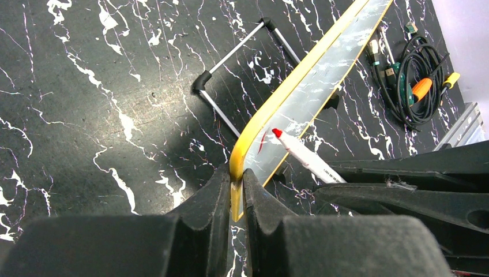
whats the distance gripper tips -> the white marker at (313,163)
I need it in centimetres. Roughly is fine. Leave out the unit.
Answer:
4
